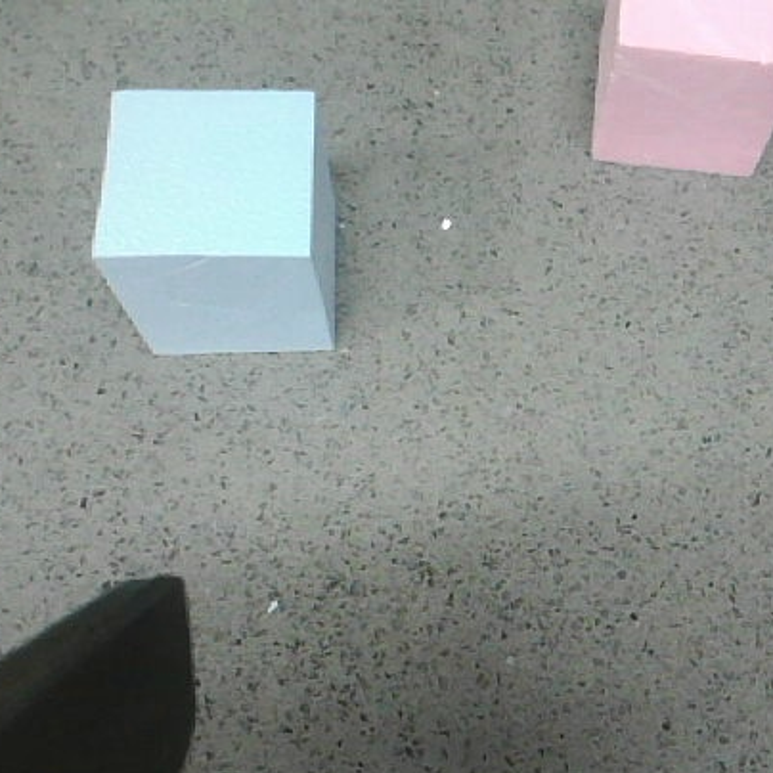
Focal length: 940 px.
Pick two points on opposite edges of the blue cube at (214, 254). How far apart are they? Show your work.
Real size ≈ 8.1 cm
Endpoints: (214, 92), (214, 351)
Apparent size = 351 − 92 = 259 px
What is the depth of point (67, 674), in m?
0.076
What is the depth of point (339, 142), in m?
0.356
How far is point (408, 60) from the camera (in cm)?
37.3
